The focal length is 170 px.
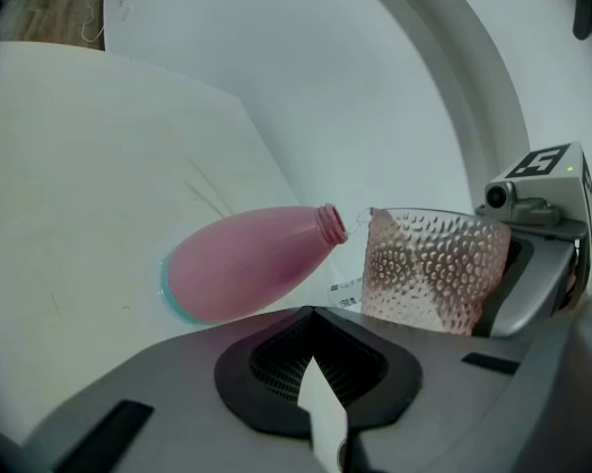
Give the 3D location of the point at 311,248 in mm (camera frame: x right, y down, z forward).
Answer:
(9, 7, 97)

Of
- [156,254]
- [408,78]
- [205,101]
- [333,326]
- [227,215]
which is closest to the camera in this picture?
[333,326]

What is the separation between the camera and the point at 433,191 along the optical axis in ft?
1.455

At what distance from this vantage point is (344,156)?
0.463 m

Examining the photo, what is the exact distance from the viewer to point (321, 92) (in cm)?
39.7

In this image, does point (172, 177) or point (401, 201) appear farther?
point (401, 201)

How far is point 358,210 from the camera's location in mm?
522

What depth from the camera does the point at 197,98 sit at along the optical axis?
23.8cm

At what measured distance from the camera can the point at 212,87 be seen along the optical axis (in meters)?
0.297

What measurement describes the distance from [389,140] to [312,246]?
505mm

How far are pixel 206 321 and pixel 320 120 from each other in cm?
53.2

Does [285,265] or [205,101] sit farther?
[205,101]

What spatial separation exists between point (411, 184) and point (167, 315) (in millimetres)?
619

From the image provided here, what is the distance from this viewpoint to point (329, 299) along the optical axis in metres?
0.423

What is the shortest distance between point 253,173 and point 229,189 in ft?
0.339

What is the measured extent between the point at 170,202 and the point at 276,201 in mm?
244

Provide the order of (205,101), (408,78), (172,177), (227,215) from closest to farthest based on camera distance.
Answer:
(172,177) → (227,215) → (205,101) → (408,78)

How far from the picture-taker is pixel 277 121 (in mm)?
457

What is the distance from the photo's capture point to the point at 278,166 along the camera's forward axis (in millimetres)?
513

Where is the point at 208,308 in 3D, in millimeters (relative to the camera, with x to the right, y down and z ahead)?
(-64, 53, 115)

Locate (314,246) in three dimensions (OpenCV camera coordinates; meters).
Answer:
(0.011, 0.006, 0.096)

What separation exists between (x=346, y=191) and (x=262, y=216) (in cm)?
45.5
